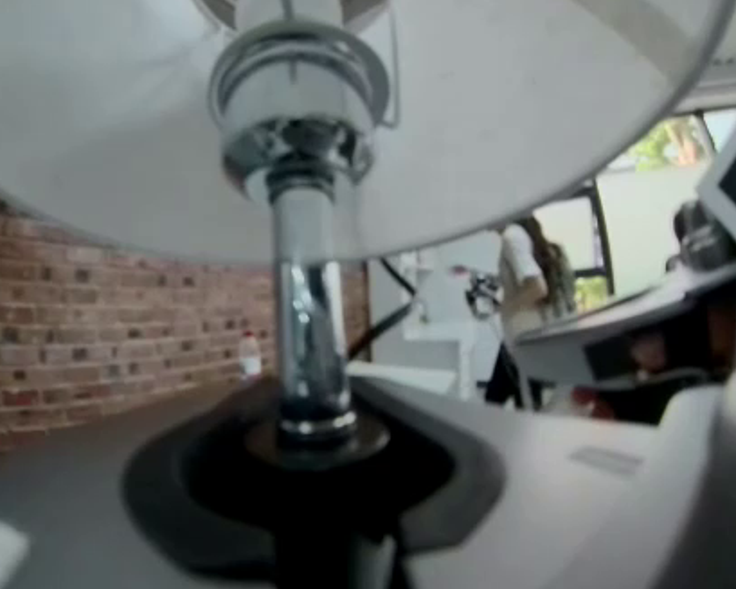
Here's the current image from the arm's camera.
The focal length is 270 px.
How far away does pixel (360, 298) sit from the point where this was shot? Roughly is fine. Approx. 77 in.
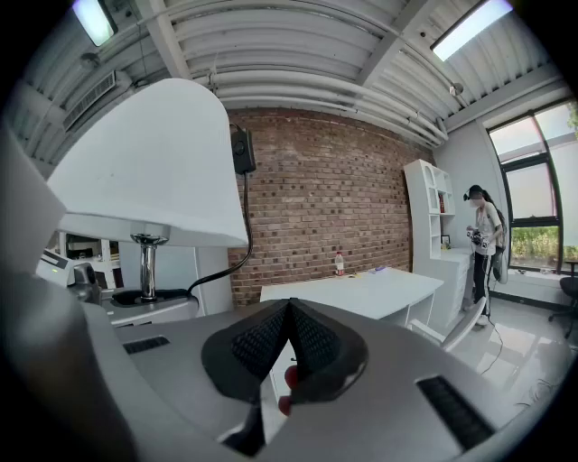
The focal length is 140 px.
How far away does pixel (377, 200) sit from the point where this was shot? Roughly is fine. Approx. 53 in.
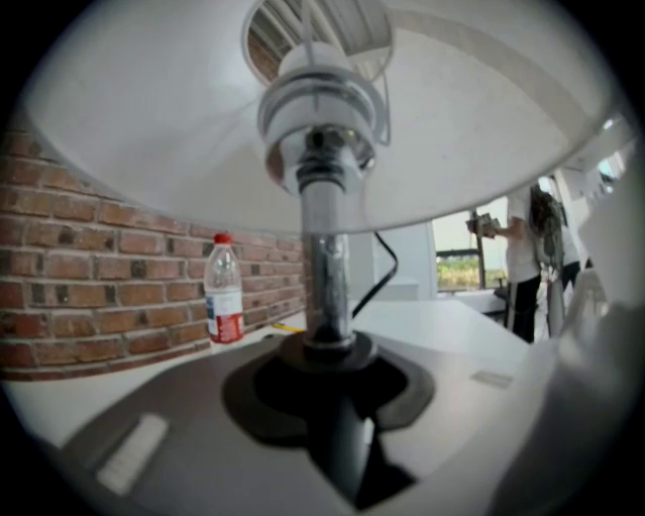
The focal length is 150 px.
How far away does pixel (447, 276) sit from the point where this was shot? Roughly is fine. Approx. 89 in.
